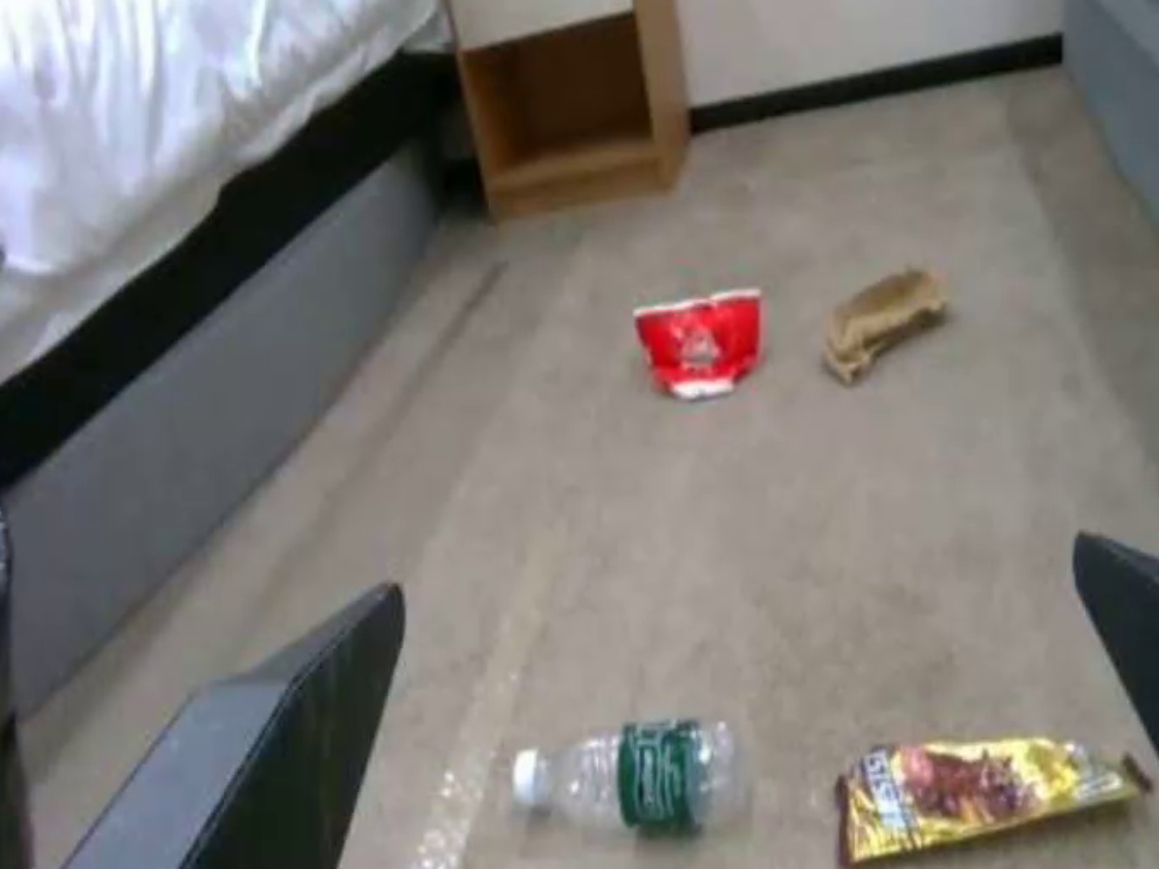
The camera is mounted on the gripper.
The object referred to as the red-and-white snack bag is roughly 5.8 inches long.
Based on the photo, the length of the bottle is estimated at 7.2 inches.
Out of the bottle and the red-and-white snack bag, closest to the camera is the bottle.
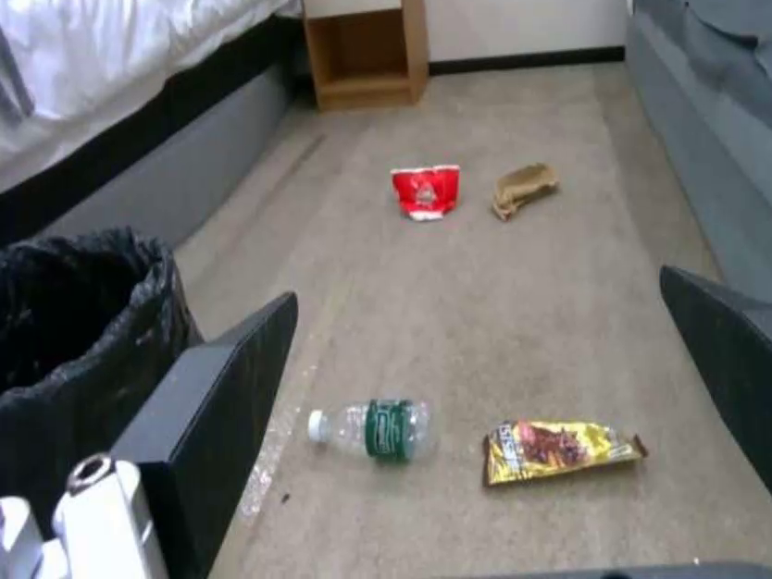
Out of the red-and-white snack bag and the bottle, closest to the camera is the bottle.
